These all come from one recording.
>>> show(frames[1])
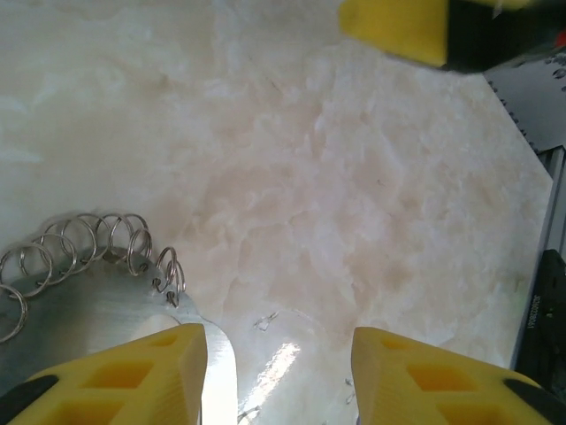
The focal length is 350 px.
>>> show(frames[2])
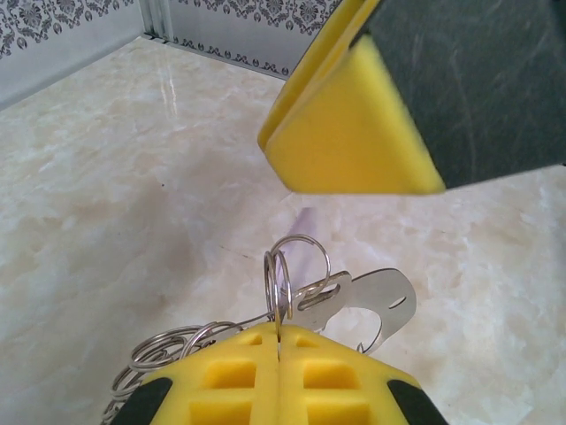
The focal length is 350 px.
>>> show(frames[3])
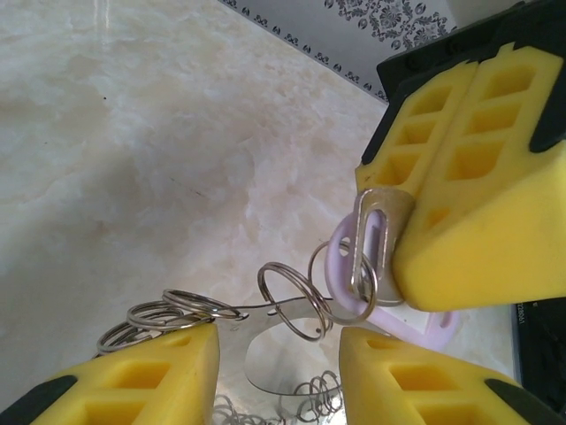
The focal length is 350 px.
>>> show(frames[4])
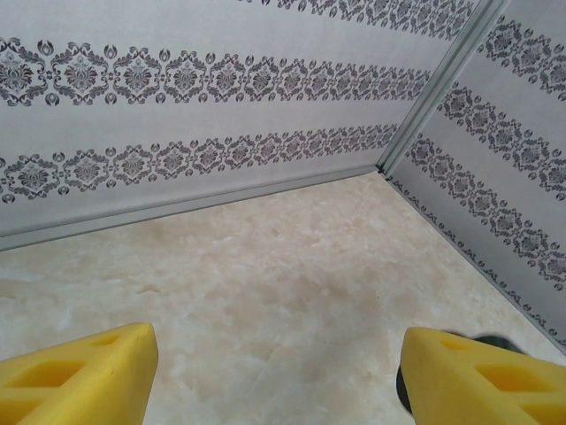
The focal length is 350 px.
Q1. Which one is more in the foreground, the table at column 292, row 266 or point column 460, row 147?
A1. the table at column 292, row 266

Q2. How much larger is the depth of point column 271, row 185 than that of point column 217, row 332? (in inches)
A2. 9.8 in

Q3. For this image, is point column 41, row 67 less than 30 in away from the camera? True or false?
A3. true

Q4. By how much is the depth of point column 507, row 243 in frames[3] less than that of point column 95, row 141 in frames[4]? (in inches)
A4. 14.5 in

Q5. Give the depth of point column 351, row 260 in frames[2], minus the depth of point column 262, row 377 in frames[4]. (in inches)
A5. -3.6 in

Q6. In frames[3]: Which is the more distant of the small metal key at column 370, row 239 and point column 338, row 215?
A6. point column 338, row 215

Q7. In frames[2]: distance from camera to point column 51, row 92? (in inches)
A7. 18.7 in

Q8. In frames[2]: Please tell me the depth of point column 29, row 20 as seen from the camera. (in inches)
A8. 18.7 in

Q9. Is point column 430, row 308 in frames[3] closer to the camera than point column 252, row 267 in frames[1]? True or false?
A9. true

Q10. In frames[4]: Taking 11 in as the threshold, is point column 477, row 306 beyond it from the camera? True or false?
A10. true

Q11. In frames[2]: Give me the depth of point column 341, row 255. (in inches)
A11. 12.8 in

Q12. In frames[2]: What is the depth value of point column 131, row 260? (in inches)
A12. 12.1 in

